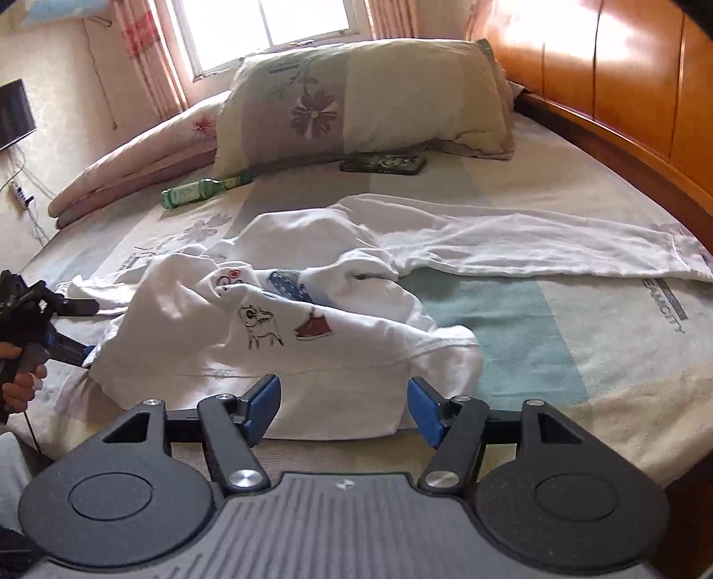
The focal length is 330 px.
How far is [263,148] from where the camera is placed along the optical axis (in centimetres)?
64.9

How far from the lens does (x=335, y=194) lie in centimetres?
52.5

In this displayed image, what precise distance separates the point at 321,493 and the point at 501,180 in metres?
0.529

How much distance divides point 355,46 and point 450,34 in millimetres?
1858

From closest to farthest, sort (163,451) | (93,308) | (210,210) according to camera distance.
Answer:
(163,451) → (93,308) → (210,210)

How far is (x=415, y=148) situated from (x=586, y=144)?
0.397 metres

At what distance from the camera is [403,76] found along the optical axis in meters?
0.530

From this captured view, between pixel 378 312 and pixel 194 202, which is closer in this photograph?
pixel 378 312

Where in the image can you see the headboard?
[624,80]

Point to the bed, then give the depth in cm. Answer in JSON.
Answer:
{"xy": [602, 356], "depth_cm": 20.2}

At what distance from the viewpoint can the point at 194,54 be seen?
1.935m

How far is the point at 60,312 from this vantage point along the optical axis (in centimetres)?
24.1

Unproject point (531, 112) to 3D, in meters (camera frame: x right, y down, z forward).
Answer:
(0.536, -0.556, 0.724)

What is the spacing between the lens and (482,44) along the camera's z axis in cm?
60.3

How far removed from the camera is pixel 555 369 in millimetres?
211

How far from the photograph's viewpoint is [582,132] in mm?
522

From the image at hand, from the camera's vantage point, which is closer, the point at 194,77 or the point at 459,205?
the point at 459,205

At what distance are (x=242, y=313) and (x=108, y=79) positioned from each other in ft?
9.722

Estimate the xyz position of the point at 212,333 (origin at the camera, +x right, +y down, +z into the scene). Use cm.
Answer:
(-12.8, 2.7, 30.0)
